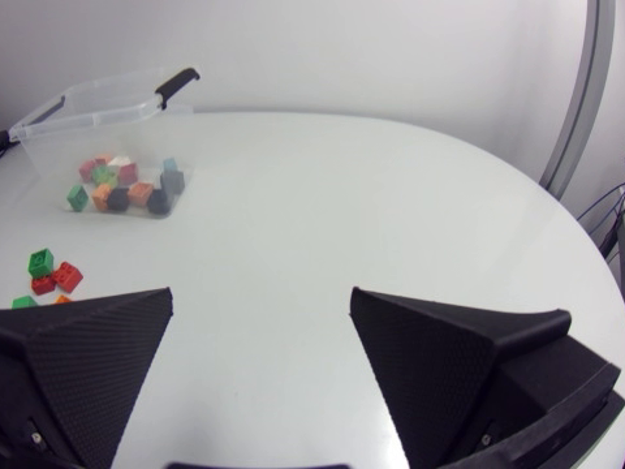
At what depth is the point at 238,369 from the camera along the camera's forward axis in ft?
0.83

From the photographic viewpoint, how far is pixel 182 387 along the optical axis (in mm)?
230

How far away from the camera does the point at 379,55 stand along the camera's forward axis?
569 mm

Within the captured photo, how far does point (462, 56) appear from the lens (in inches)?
21.55

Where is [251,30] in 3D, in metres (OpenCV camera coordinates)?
(-0.116, -0.447, 0.529)

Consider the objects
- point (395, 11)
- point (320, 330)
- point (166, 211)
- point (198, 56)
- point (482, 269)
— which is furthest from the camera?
point (198, 56)

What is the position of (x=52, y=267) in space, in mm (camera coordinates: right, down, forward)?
(-332, 50, 273)

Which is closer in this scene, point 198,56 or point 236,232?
point 236,232

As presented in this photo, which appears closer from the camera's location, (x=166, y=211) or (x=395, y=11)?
(x=166, y=211)

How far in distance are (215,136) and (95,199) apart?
288 mm

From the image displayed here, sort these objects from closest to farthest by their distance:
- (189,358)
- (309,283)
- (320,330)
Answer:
(189,358) → (320,330) → (309,283)

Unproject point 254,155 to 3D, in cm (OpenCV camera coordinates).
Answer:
(-10.2, -14.2, 51.3)

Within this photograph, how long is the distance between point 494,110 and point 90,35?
1.09m

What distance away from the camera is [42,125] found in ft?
0.78

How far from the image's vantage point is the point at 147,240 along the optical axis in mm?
354

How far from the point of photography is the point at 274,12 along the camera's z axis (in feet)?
1.64

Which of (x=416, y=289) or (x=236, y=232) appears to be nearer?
(x=416, y=289)

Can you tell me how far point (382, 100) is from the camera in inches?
25.65

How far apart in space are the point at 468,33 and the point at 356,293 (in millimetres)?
719

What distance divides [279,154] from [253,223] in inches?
7.26

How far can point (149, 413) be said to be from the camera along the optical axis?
0.670 feet

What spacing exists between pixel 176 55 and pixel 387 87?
51.1 cm

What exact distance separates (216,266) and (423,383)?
12.04 inches
